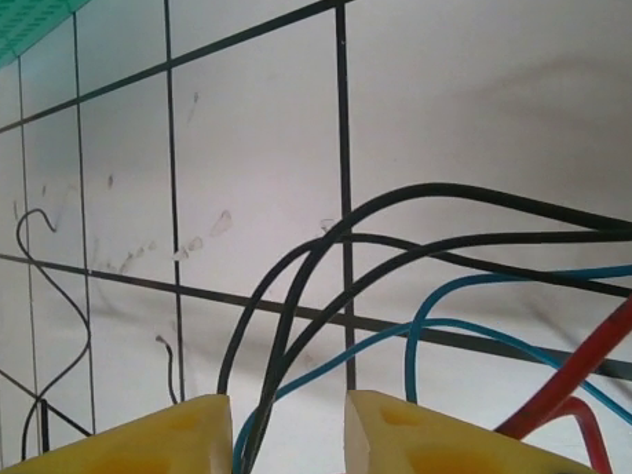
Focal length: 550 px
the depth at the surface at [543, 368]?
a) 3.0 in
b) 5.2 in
b
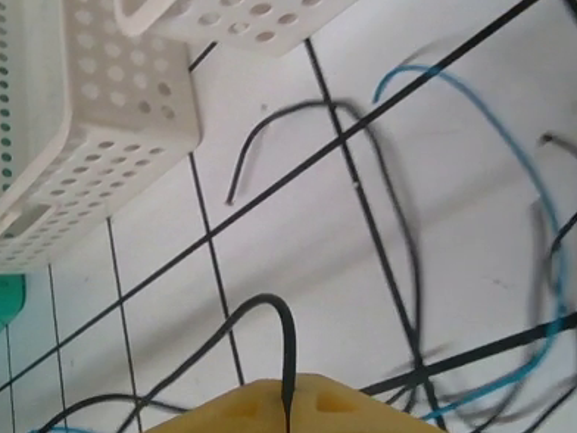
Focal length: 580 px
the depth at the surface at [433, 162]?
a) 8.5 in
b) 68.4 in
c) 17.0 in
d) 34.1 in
a
